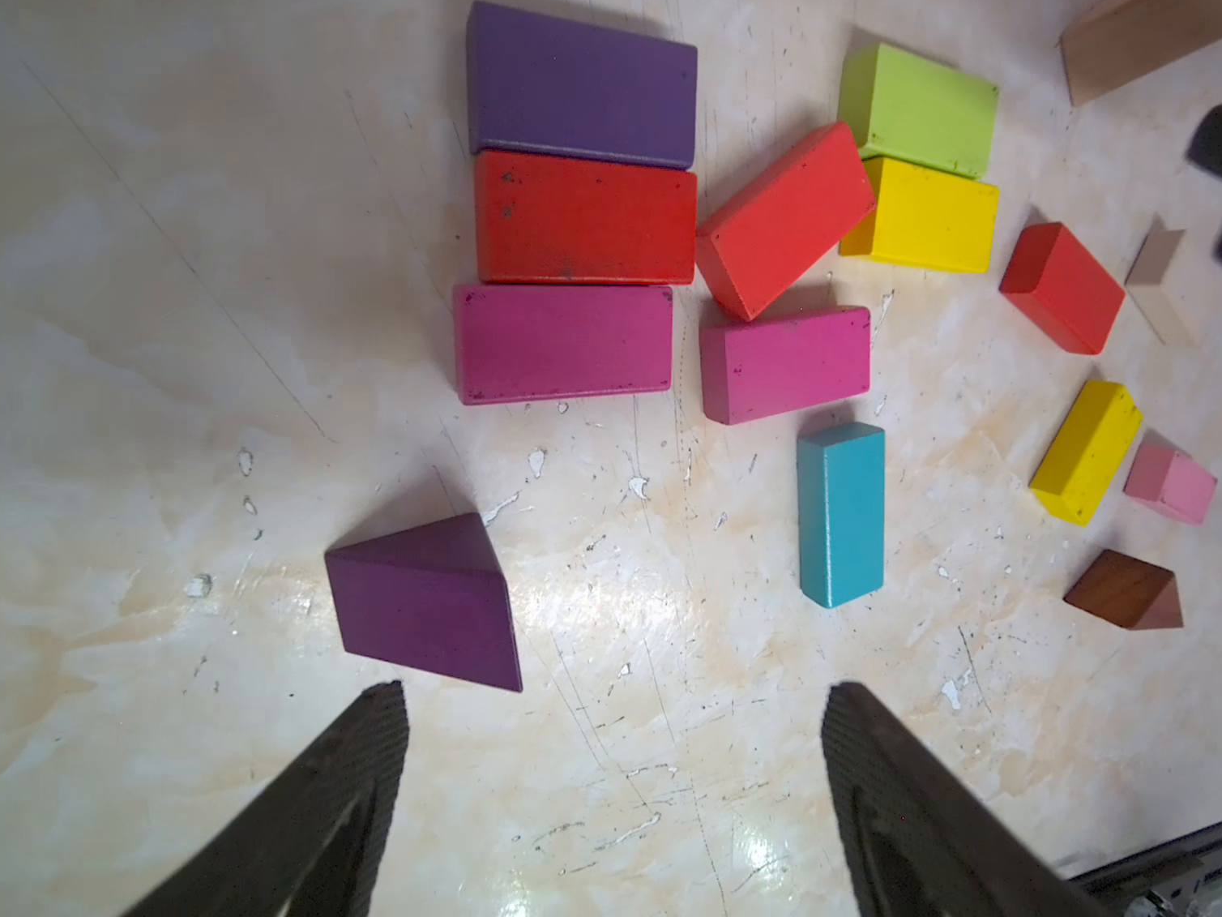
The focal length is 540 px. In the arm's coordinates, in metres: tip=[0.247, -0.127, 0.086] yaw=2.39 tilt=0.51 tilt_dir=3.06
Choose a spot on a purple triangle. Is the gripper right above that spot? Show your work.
Purple triangle: pixel (424, 600)
Going straight down, the gripper lands at: (504, 548)
Error right in the picture ≈ -0.025 m
Error up in the picture ≈ 0.001 m
Picture right, in the arm's axes = (cos(yaw), sin(yaw)) = (cos(2.39), sin(2.39)) = (-0.731, 0.683)
Picture up, in the arm's axes = (-sin(yaw), cos(yaw)) = (-0.683, -0.731)
Move = error right · picture right + error up · picture up = -0.025 · (-0.731, 0.683) + 0.001 · (-0.683, -0.731) = (0.018, -0.018) m
Goal = tip + move = (0.247, -0.127) + (0.018, -0.018) = (0.265, -0.145) m
Distance to move = √(0.018² + (-0.018)²) = 0.025 m
Lined up (within 0.02 m)? 0.025 ≥ 0.02, so no
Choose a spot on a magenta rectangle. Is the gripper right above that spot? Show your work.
Magenta rectangle: pixel (564, 344)
Going straight down, the gripper lands at: (504, 548)
Error right in the picture ≈ 0.015 m
Error up in the picture ≈ 0.058 m
Picture right, in the arm's axes = (cos(yaw), sin(yaw)) = (cos(2.39), sin(2.39)) = (-0.731, 0.683)
Picture up, in the arm's axes = (-sin(yaw), cos(yaw)) = (-0.683, -0.731)
Move = error right · picture right + error up · picture up = 0.015 · (-0.731, 0.683) + 0.058 · (-0.683, -0.731) = (-0.051, -0.032) m
Goal = tip + move = (0.247, -0.127) + (-0.051, -0.032) = (0.196, -0.159) m
Distance to move = √((-0.051)² + (-0.032)²) = 0.060 m
Lined up (within 0.02 m)? 0.060 ≥ 0.02, so no
